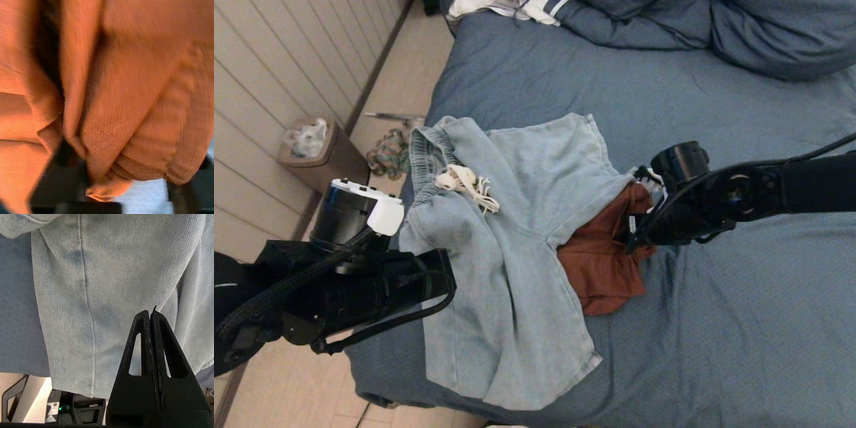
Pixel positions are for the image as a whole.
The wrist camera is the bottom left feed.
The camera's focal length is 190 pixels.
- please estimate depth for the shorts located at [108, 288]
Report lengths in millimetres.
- About 205 millimetres from the camera.
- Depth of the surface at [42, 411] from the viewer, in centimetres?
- It's about 71.4 centimetres away.
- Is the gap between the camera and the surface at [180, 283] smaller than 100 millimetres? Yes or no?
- no
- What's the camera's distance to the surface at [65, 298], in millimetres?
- It's about 203 millimetres away.
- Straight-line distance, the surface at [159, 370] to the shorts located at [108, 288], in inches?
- It's about 5.3 inches.
